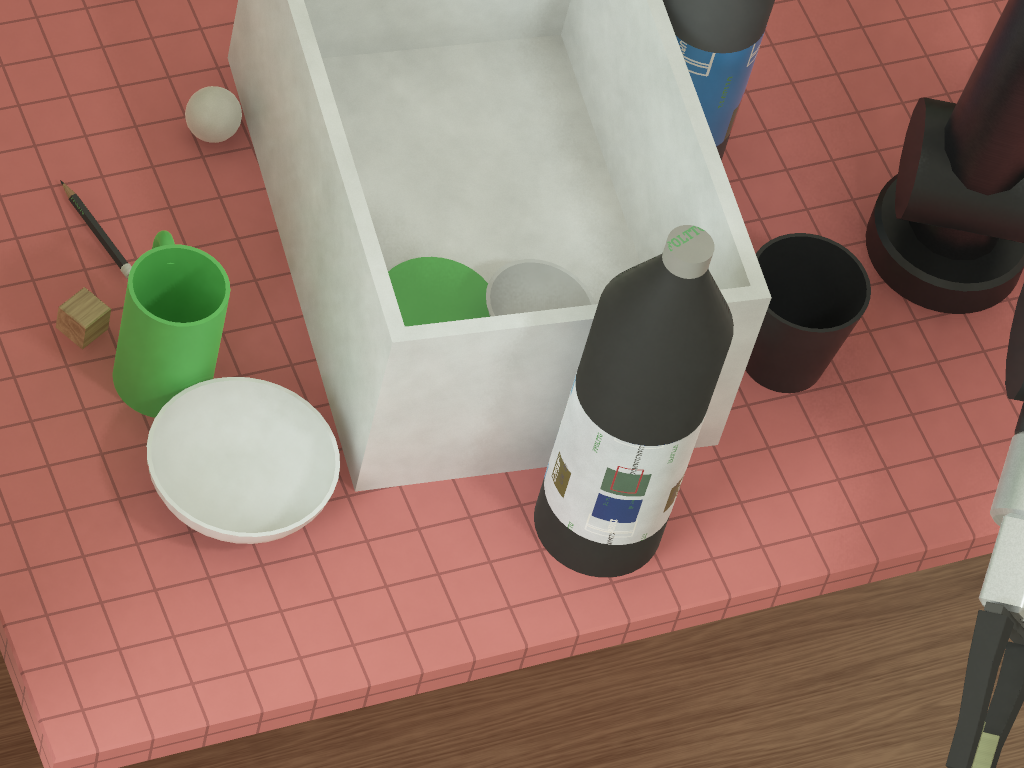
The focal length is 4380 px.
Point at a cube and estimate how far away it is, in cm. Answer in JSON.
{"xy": [83, 318], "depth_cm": 295.1}
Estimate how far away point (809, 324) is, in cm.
307.0
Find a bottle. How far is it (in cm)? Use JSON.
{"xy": [635, 410], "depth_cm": 277.9}
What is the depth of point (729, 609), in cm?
295.4
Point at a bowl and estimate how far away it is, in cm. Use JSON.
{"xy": [242, 459], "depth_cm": 293.2}
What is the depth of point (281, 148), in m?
3.020
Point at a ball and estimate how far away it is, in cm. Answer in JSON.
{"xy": [213, 114], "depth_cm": 306.1}
